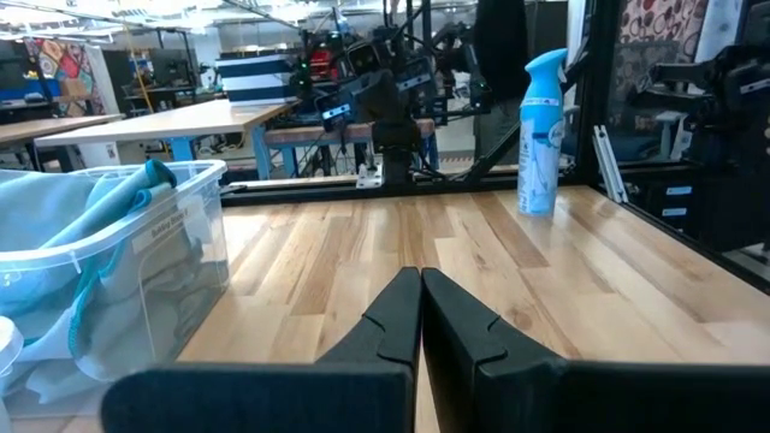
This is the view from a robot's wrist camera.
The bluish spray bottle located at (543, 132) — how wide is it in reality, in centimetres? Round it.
roughly 6 centimetres

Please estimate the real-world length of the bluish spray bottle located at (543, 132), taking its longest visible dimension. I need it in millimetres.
My estimate is 239 millimetres.

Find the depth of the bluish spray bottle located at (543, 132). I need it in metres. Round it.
Its depth is about 0.57 metres.

